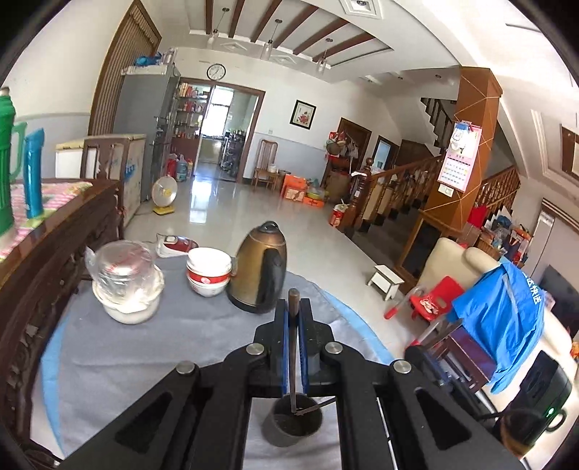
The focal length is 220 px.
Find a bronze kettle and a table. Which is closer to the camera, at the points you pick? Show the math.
Bronze kettle: pixel (259, 269), depth ≈ 52.8 cm
Table: pixel (144, 347), depth ≈ 36.9 cm
Comparison: 36.9 < 52.8
Closer to the camera: table
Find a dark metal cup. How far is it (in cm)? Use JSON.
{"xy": [292, 425], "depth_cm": 27.0}
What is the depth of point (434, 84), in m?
2.333
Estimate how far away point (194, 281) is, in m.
0.524
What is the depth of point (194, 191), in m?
3.324
